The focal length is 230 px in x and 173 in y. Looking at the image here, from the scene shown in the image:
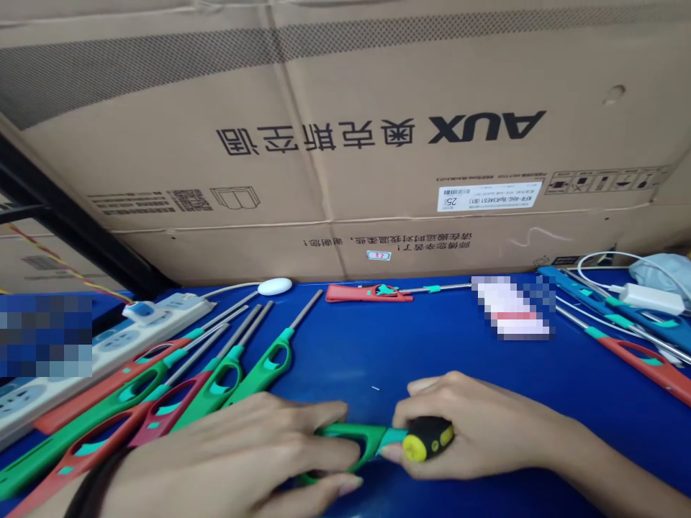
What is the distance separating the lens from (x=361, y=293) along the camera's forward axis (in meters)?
0.407

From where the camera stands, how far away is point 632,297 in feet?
0.934

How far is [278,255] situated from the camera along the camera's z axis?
45.6 cm

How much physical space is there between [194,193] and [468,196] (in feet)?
1.288

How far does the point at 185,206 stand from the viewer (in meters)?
0.401

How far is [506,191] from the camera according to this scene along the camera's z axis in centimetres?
29.3

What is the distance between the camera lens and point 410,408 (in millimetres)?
170

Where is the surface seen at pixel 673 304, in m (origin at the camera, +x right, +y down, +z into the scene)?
(0.496, 0.093, 0.260)

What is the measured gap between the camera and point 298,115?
282 mm

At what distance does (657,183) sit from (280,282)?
647 mm

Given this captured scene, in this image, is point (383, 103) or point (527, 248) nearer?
point (383, 103)

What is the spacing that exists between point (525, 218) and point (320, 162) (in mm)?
327

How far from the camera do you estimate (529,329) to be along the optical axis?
286 millimetres

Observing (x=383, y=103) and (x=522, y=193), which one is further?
(x=522, y=193)

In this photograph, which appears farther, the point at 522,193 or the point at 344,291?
the point at 344,291

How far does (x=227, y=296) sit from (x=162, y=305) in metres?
0.088

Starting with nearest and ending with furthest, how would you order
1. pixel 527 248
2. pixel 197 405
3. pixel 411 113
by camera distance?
pixel 411 113
pixel 197 405
pixel 527 248

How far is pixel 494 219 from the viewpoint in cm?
32.9

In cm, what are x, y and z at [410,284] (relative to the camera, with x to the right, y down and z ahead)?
(12.7, 6.6, 42.4)

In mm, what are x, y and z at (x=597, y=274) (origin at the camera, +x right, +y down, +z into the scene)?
(532, 43, 392)

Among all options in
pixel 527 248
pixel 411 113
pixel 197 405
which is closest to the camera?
pixel 411 113

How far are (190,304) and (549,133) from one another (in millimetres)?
612

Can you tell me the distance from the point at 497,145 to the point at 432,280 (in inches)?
11.91
